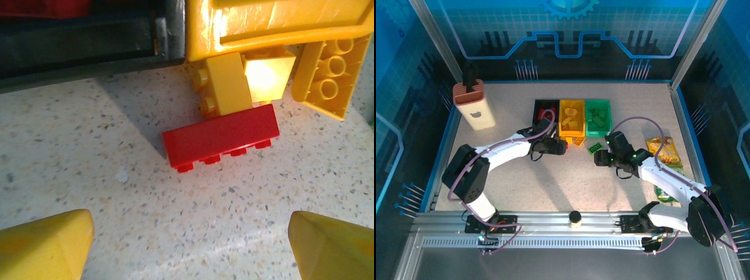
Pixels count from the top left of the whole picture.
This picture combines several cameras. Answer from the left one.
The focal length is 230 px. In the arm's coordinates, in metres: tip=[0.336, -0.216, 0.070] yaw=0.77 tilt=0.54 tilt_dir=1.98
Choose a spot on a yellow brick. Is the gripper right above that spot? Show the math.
Yellow brick: at (225, 84)
Where the gripper would land: (172, 194)
Offset right in the image ≈ 0.024 m
Offset up in the image ≈ 0.065 m
Image right, in the arm's axes = (cos(yaw), sin(yaw)) = (cos(0.77), sin(0.77)) = (0.718, 0.696)
Image up, in the arm's axes = (-sin(yaw), cos(yaw)) = (-0.696, 0.718)
Move = offset right × image right + offset up × image up = 0.024 × (0.718, 0.696) + 0.065 × (-0.696, 0.718) = (-0.028, 0.063) m
New position = tip + move = (0.336, -0.216) + (-0.028, 0.063) = (0.308, -0.153) m
Distance to move = √((-0.028)² + 0.063²) = 0.069 m
Lined up (within 0.02 m)? 0.069 ≥ 0.02, so no
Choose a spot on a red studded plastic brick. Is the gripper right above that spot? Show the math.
Red studded plastic brick: at (220, 138)
Where the gripper would land: (172, 194)
Offset right in the image ≈ 0.021 m
Offset up in the image ≈ 0.035 m
Image right, in the arm's axes = (cos(yaw), sin(yaw)) = (cos(0.77), sin(0.77)) = (0.718, 0.696)
Image up, in the arm's axes = (-sin(yaw), cos(yaw)) = (-0.696, 0.718)
Move = offset right × image right + offset up × image up = 0.021 × (0.718, 0.696) + 0.035 × (-0.696, 0.718) = (-0.009, 0.040) m
New position = tip + move = (0.336, -0.216) + (-0.009, 0.040) = (0.327, -0.176) m
Distance to move = √((-0.009)² + 0.040²) = 0.041 m
Lined up (within 0.02 m)? 0.041 ≥ 0.02, so no
